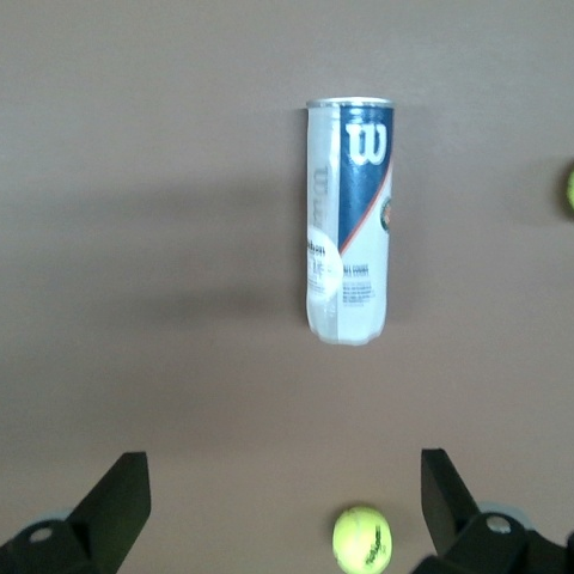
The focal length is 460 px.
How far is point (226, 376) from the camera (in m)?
0.502
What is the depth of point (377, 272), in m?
0.401
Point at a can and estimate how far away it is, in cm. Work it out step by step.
Position in the image: (349, 128)
Edges: (348, 343), (350, 97)
Apparent size = √((350 − 348)² + (343 − 97)²) = 246 px
Actual size ≈ 20.6 cm
Depth = focal length × actual size / apparent size = 460 × 20.6 / 246 = 38.5 cm
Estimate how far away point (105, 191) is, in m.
0.445
